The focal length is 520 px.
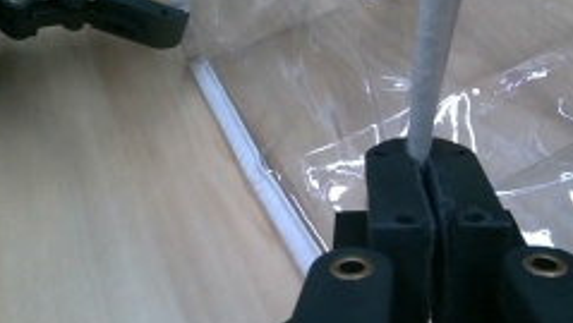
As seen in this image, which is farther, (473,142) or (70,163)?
(70,163)

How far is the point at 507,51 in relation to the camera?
9.92 inches

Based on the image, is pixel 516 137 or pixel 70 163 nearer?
pixel 516 137

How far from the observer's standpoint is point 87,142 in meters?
0.275

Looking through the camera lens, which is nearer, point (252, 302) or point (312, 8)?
point (252, 302)

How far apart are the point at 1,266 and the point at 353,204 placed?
149mm

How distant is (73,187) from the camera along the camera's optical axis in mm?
258

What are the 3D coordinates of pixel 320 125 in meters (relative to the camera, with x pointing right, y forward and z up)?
(0.017, 0.248, 0.017)

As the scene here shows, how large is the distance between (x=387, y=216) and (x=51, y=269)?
193mm

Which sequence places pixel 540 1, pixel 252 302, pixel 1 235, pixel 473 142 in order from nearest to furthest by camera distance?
pixel 252 302 < pixel 473 142 < pixel 1 235 < pixel 540 1

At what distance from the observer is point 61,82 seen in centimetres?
31.0

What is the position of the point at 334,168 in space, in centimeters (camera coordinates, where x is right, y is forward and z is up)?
(2.2, 23.1, -0.3)

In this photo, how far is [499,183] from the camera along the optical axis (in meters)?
0.207

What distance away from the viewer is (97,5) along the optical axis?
0.792 feet

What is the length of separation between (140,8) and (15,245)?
11.5cm

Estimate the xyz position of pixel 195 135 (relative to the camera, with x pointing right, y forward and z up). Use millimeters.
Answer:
(-42, 262, 13)

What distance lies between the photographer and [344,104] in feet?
0.831

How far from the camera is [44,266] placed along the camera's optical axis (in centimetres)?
23.4

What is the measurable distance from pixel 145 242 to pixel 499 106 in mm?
168

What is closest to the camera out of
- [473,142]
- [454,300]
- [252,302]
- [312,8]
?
[454,300]

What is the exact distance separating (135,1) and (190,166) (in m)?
0.078

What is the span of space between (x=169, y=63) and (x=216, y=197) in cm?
10.2

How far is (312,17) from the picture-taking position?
0.300 m
